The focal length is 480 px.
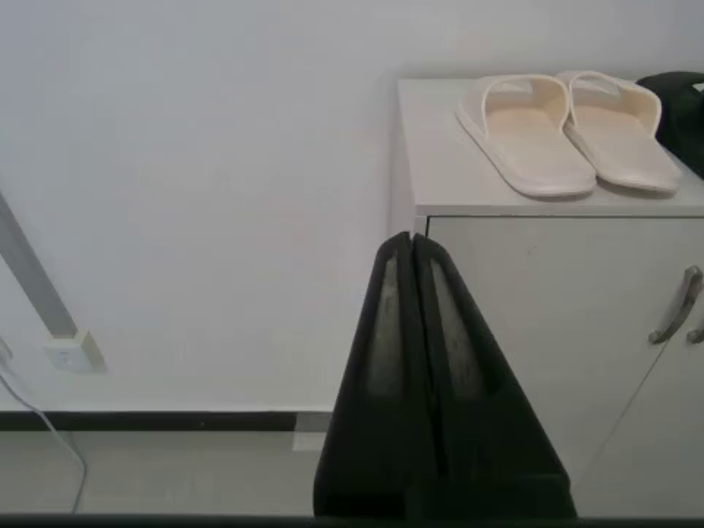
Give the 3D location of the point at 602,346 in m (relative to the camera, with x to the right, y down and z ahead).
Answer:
(0.207, 0.069, 0.390)

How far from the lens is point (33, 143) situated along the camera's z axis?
1.794ft

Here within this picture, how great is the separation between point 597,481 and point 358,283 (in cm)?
37.7

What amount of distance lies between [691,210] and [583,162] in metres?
0.08

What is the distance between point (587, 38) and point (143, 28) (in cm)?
44.1

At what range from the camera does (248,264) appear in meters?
0.65

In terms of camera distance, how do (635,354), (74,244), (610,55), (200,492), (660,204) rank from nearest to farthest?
(660,204), (635,354), (610,55), (74,244), (200,492)

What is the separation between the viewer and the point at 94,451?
0.86 meters

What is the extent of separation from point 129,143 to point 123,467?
0.58 m

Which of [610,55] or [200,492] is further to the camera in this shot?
[200,492]

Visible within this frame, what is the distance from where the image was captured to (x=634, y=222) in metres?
0.31

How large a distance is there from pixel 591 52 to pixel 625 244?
0.27 m

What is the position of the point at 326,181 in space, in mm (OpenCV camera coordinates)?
(-31, -97, 569)

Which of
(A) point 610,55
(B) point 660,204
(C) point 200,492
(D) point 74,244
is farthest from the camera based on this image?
(C) point 200,492

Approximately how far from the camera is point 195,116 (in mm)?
526

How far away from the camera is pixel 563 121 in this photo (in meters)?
0.36

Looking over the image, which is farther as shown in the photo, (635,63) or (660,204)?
(635,63)

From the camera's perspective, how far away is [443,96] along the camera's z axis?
0.45 metres

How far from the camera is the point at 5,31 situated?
480 millimetres

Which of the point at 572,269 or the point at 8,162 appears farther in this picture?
the point at 8,162

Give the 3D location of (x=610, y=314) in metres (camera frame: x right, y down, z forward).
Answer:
(0.201, 0.039, 0.366)

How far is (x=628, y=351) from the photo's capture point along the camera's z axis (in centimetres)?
39.5

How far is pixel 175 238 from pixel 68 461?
0.51 metres
